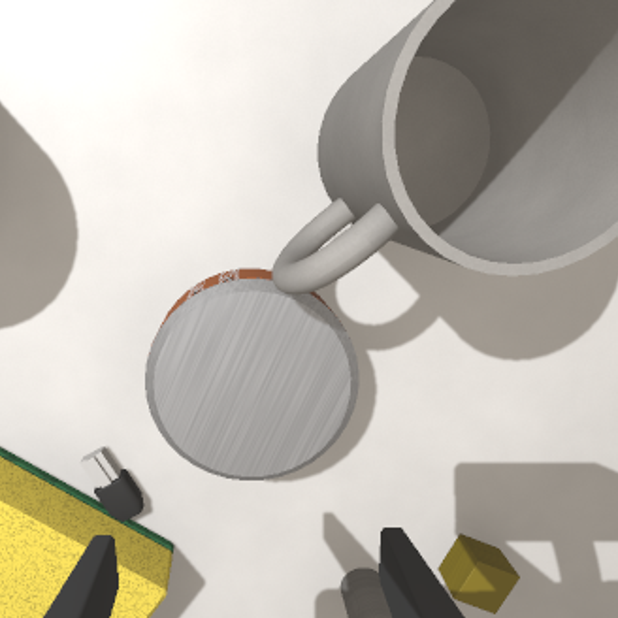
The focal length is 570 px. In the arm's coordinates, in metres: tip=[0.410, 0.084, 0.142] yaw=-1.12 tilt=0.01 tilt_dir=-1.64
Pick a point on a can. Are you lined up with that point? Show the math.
Can: pixel (251, 377)
Going straight down, the gripper lands at: (240, 376)
Gap right in the image ≈ 0.004 m
Gap up in the image ≈ 0.000 m
Image right, in the arm's axes = (cos(yaw), sin(yaw)) = (cos(-1.12), sin(-1.12)) = (0.436, -0.900)
Image up, in the arm's axes = (-sin(yaw), cos(yaw)) = (0.900, 0.436)
Move = gap right · image right + gap up · image up = 0.004 · (0.436, -0.900) + 0.000 · (0.900, 0.436) = (0.002, -0.004) m
Goal = tip + move = (0.410, 0.084) + (0.002, -0.004) = (0.412, 0.080) m
Length of the move = √(0.002² + (-0.004)²) = 0.004 m
Lined up (within 0.02 m)? 0.004 < 0.02, so yes
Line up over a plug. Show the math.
Plug: pixel (113, 485)
Going straight down, the gripper lands at: (240, 376)
Gap right in the image ≈ -0.059 m
Gap up in the image ≈ -0.058 m
Image right, in the arm's axes = (cos(yaw), sin(yaw)) = (cos(-1.12), sin(-1.12)) = (0.436, -0.900)
Image up, in the arm's axes = (-sin(yaw), cos(yaw)) = (0.900, 0.436)
Move = gap right · image right + gap up · image up = -0.059 · (0.436, -0.900) + (-0.058) · (0.900, 0.436) = (-0.078, 0.028) m
Goal = tip + move = (0.410, 0.084) + (-0.078, 0.028) = (0.332, 0.112) m
Length of the move = √((-0.078)² + 0.028²) = 0.083 m
Lined up to begin with (within 0.02 m)? 0.083 ≥ 0.02, so no
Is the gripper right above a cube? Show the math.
Cube: pixel (477, 573)
Going straight down, the gripper lands at: (240, 376)
Gap right in the image ≈ 0.107 m
Gap up in the image ≈ -0.104 m
Image right, in the arm's axes = (cos(yaw), sin(yaw)) = (cos(-1.12), sin(-1.12)) = (0.436, -0.900)
Image up, in the arm's axes = (-sin(yaw), cos(yaw)) = (0.900, 0.436)
Move = gap right · image right + gap up · image up = 0.107 · (0.436, -0.900) + (-0.104) · (0.900, 0.436) = (-0.047, -0.142) m
Goal = tip + move = (0.410, 0.084) + (-0.047, -0.142) = (0.363, -0.058) m
Length of the move = √((-0.047)² + (-0.142)²) = 0.150 m
Lined up (within 0.02 m)? 0.150 ≥ 0.02, so no
